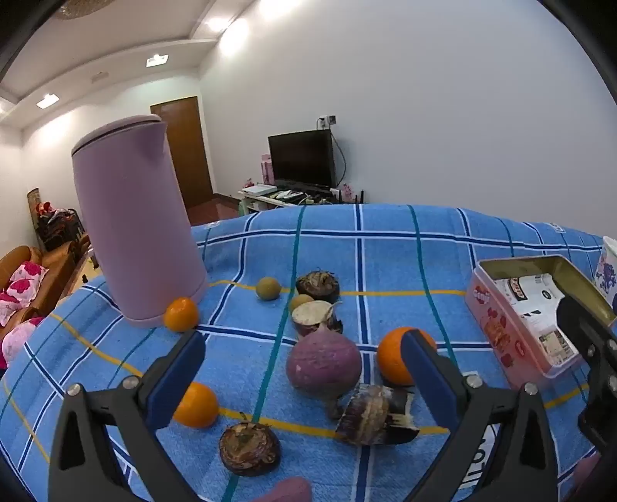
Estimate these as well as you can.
Input: Find the distance between pixel (198, 111) and the camera. (Unit: centimetres)
Output: About 331 centimetres
Input: Check: pixel (172, 95) nearer than 600 centimetres to camera? Write 1 for yes and 0 for no.
Output: 1
Input: What's the depth to pixel (262, 200), in centimetres?
Output: About 202 centimetres
Input: What's the z-distance of pixel (310, 155) from the camera, in centimetres?
Output: About 168 centimetres
Input: camera to pixel (476, 314) distance pls
(Unit: centimetres)
Output: About 19 centimetres
Input: In three-dimensional space, how far apart are pixel (178, 263) and pixel (198, 111), in centimetres?
Output: About 448 centimetres
Input: Find the distance between pixel (417, 105) and the camera. (Unit: centimetres)
Output: About 100 centimetres
